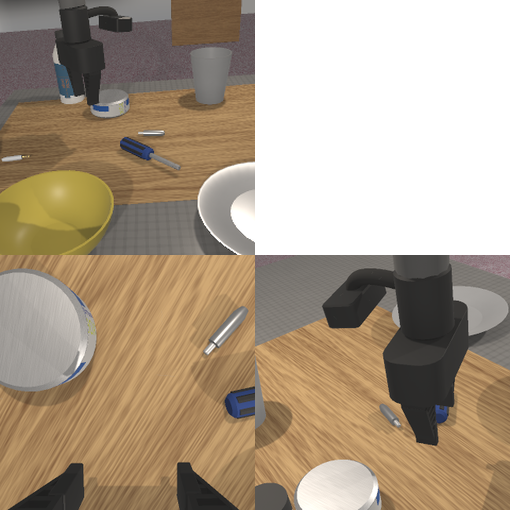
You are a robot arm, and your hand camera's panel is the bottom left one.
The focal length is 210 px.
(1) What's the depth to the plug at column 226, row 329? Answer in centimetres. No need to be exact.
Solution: 16 centimetres
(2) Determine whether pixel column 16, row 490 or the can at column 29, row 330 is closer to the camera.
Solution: The can at column 29, row 330
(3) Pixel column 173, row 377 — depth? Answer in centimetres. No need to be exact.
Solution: 18 centimetres
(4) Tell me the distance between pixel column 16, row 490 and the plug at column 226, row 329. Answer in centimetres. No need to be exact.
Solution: 24 centimetres
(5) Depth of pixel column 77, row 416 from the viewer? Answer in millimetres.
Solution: 197 millimetres
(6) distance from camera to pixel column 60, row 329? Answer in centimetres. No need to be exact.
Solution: 15 centimetres
